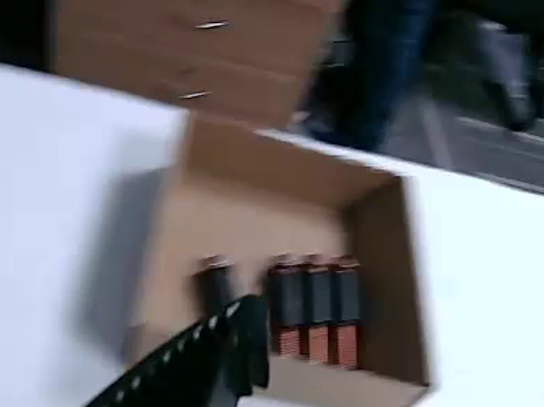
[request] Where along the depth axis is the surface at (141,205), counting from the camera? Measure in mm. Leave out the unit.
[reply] 398
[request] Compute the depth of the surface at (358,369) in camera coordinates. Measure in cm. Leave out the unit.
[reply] 37.2
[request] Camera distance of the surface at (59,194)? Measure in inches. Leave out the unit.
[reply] 15.2
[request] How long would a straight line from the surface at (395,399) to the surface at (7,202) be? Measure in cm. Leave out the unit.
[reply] 24.8
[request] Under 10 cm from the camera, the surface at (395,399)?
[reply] no
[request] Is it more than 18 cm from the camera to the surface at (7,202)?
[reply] yes
